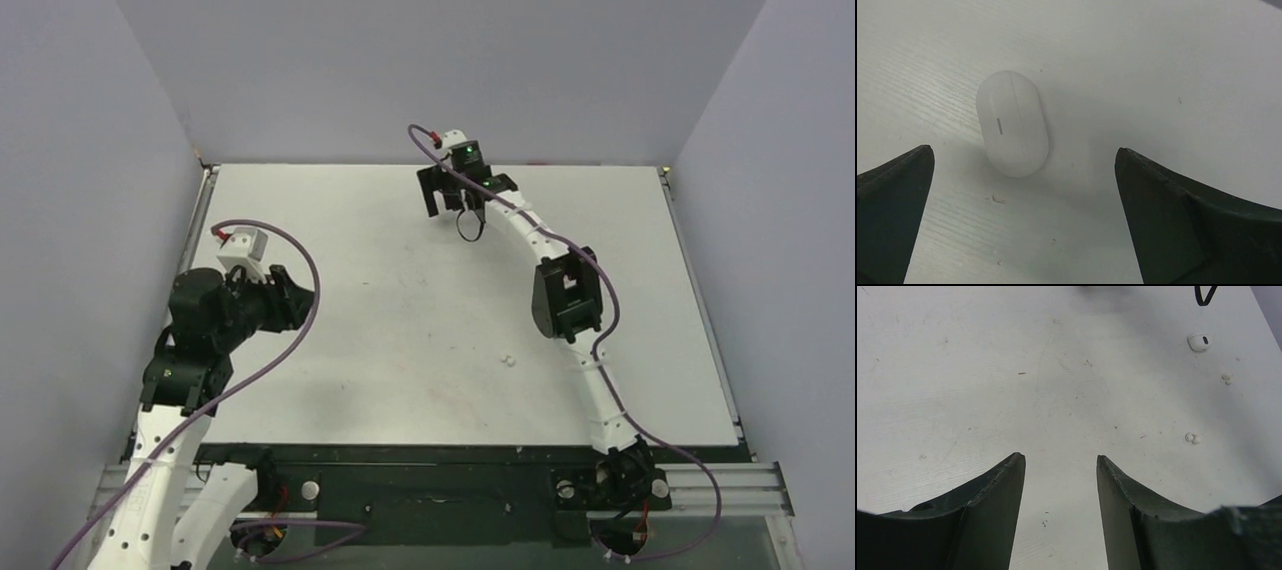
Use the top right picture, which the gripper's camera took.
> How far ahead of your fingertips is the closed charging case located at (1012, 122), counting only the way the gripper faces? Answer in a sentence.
For the fingertips to be even with the closed charging case located at (1012, 122), the arm must advance 3.4 centimetres.
